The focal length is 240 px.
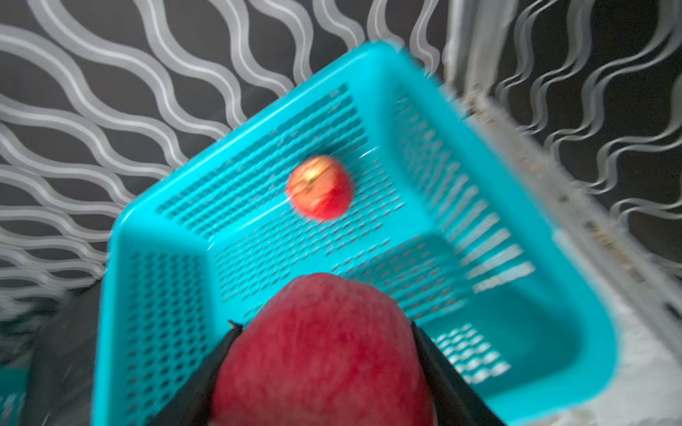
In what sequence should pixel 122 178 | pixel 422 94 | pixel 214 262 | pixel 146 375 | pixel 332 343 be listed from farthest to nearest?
pixel 214 262 → pixel 122 178 → pixel 146 375 → pixel 422 94 → pixel 332 343

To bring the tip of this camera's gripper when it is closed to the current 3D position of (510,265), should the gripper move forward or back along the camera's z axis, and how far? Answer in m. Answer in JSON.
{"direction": "forward", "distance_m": 0.060}

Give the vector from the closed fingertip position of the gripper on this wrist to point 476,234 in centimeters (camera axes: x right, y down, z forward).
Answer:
(11.1, -3.2, 8.6)

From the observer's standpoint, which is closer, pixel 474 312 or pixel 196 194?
pixel 474 312

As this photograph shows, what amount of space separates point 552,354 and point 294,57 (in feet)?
0.904

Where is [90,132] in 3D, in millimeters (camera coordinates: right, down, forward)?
(-213, -63, 211)

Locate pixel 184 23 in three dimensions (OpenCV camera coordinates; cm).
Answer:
(-10.9, -12.8, 17.8)

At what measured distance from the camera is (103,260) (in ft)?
1.127

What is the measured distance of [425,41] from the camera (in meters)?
0.262

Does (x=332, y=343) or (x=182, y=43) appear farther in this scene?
(x=182, y=43)

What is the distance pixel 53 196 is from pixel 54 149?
63mm

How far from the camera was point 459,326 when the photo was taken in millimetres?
206

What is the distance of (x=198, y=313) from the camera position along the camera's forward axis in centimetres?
28.8

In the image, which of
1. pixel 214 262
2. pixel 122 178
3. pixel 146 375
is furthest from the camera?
pixel 214 262

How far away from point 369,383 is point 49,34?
0.264 metres

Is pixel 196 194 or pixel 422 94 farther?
pixel 196 194

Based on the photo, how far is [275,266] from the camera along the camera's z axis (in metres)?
0.294

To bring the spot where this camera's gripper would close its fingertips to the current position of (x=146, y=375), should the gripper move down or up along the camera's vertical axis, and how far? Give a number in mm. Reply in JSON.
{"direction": "down", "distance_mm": 96}

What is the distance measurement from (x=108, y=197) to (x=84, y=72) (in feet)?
0.455

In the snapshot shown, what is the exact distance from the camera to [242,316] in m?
0.288

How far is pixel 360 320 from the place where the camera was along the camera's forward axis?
6.5 cm

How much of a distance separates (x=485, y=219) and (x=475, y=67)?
21.6 centimetres

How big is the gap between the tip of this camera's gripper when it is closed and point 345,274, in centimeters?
16.7

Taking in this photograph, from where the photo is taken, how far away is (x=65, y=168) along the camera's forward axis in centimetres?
22.7

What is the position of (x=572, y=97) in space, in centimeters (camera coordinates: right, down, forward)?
(22.0, -9.4, 21.6)

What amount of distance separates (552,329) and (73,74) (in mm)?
356

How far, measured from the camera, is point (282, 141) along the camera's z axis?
259 mm
